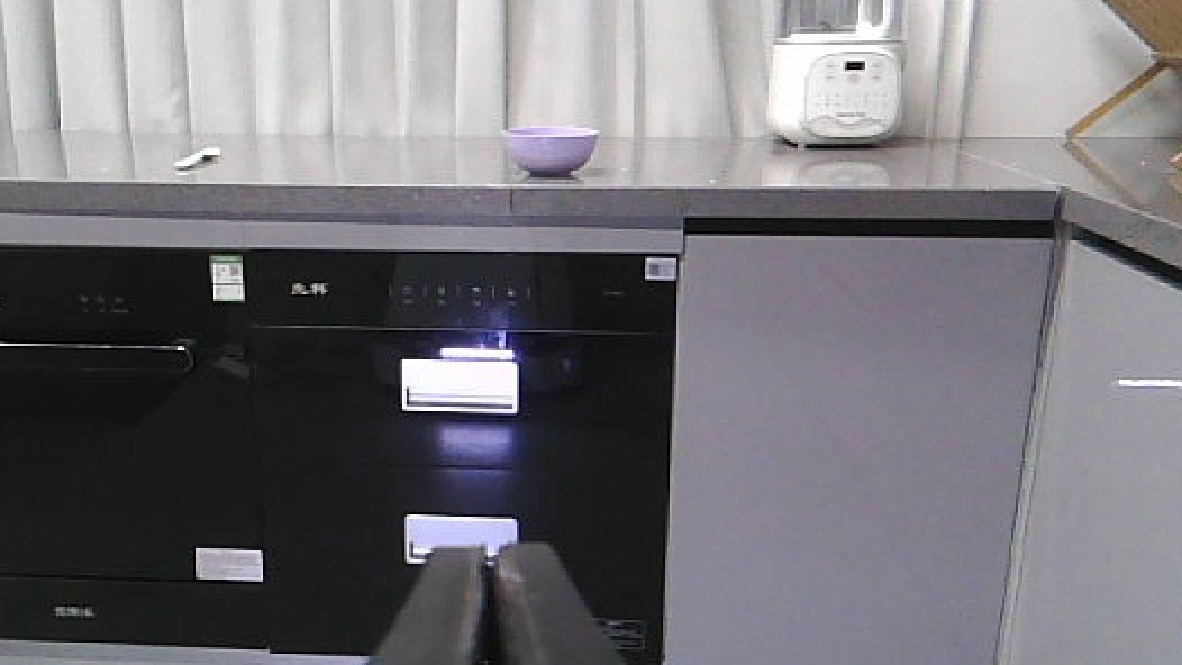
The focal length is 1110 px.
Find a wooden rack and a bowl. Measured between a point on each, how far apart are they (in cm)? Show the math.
Wooden rack: pixel (1174, 12), depth ≈ 167.1 cm
Bowl: pixel (556, 149), depth ≈ 148.3 cm
Gap across the image ≈ 96.1 cm
Depth gap = 167.1 − 148.3 = 18.8 cm
Straight-line distance = √(gap across the image² + depth gap²) = √(96.1² + 18.8²) = 97.9 cm
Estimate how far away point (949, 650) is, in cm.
160.2
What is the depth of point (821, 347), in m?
1.482
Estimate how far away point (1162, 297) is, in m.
1.168
